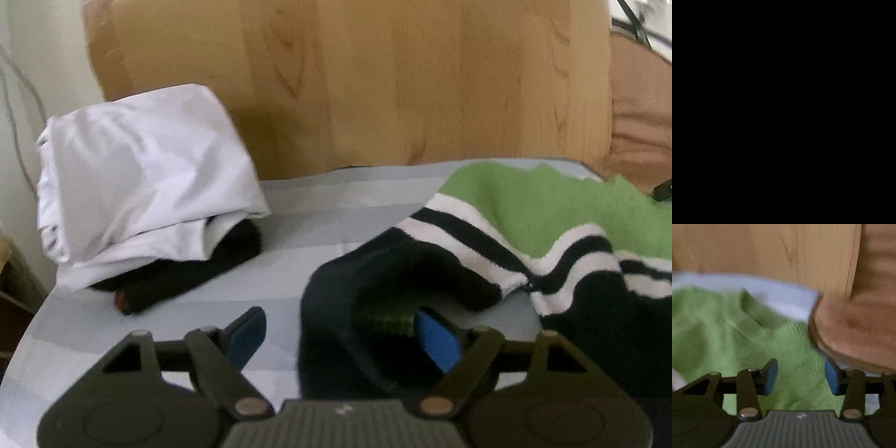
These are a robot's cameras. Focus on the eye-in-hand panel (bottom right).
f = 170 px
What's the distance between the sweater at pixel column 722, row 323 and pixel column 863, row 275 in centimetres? The distance is about 23.6 centimeters.
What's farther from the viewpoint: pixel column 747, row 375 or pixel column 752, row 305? Pixel column 752, row 305 is the farther one.
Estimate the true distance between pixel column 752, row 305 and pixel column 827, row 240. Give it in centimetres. Around 15.9 centimeters, point to point.
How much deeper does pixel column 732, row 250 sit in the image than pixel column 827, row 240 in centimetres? Roughly 6.4 centimeters.
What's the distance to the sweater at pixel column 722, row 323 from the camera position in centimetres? I'd estimate 24.7 centimeters.
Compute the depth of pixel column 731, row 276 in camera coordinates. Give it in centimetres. It's roughly 34.2 centimeters from the lens.
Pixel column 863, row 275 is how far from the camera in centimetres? Its depth is about 25.6 centimeters.
